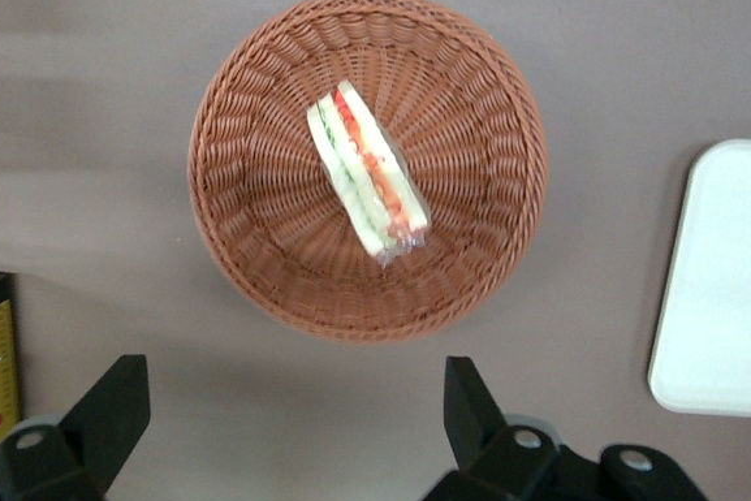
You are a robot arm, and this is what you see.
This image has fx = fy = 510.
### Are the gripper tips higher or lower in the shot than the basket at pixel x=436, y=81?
lower

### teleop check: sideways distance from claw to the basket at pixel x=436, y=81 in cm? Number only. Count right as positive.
+9.9

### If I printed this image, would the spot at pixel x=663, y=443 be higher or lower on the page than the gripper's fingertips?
lower

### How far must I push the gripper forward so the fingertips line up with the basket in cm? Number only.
29.2

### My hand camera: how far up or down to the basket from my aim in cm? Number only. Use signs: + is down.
-10.9

